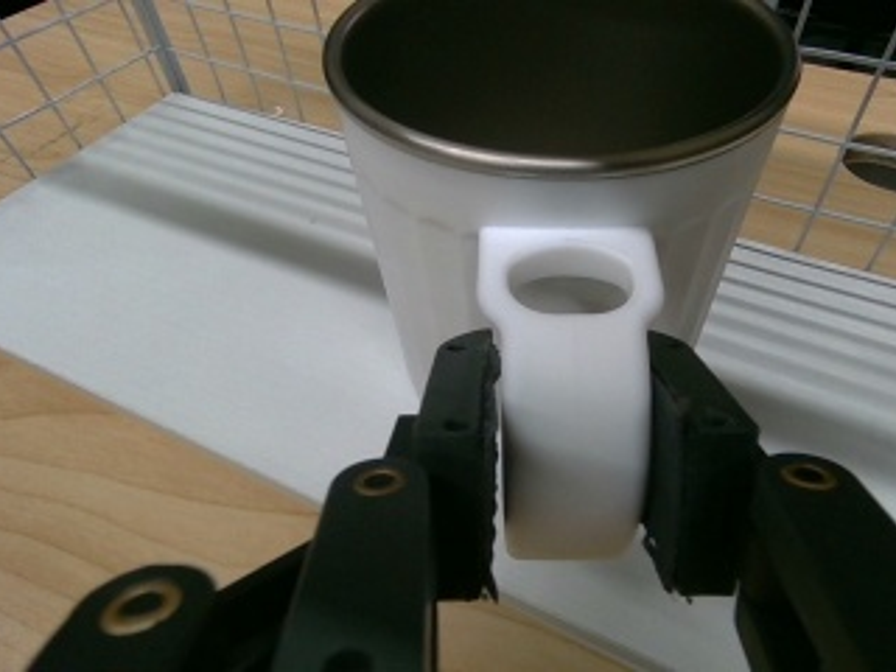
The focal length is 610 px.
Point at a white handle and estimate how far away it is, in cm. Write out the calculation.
Location: (569, 281)
Opposite edges: (571, 231), (571, 555)
Apparent span = 555 - 231 = 324 px
Physical span: about 4.4 cm
Distance from the camera = focal length * physical span / apparent span = 610 * 4.4 / 324 = 8.3 cm
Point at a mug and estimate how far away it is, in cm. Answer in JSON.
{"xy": [502, 236], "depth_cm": 8.3}
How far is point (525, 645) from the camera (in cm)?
15.4
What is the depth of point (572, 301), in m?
0.09
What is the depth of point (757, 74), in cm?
10.4
